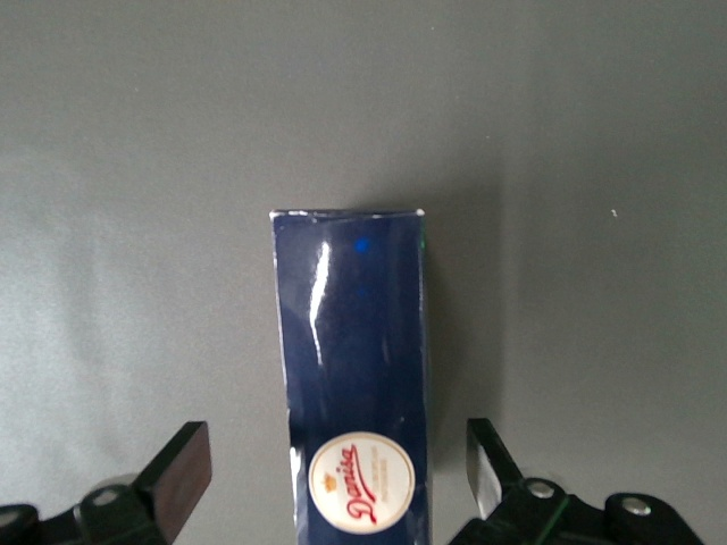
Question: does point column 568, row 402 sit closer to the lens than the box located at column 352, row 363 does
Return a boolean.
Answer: false

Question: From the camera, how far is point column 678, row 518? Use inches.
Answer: 3.6

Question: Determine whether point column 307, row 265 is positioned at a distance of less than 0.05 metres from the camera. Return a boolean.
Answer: false

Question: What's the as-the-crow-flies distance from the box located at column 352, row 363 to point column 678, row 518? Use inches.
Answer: 3.1

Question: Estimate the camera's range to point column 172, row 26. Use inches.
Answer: 9.1

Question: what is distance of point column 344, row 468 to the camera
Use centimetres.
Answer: 12.5

